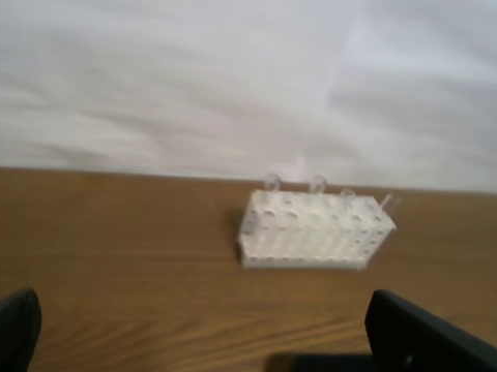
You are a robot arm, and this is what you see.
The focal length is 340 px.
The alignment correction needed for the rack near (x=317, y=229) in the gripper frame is 12.5 centimeters to the right and 15.7 centimeters down.
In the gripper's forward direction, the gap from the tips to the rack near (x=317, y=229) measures 28.3 centimeters.
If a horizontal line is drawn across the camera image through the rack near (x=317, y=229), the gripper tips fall below it.
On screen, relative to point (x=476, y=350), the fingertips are higher.
